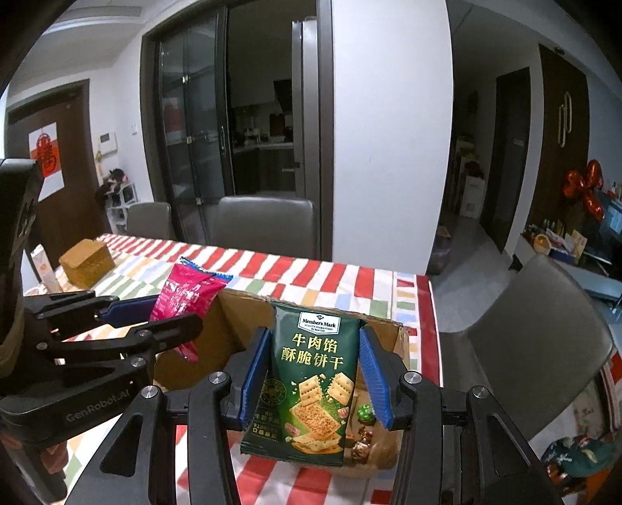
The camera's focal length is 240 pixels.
Give the depth of pixel column 405, row 355 relative to the camera. In metres, please.
Answer:
0.202
Compared with pixel column 292, row 148, is pixel column 372, row 84 farther from the camera? True or false?
Answer:
False.
What's the length of the vector from pixel column 372, row 84 to pixel column 139, row 282, in metres?
Answer:
1.244
So how far away from us is pixel column 501, row 200 in this picture, in metres?
Answer:
2.111
Work out how far pixel column 501, row 200 is from pixel column 358, row 174. In metres, please.
Answer:
2.213
Which is further off, pixel column 312, row 149 or pixel column 139, row 282?
Answer:
pixel column 312, row 149
Checking: how far is pixel column 358, row 174 from my camera right now, in metres?
Answer:
1.166
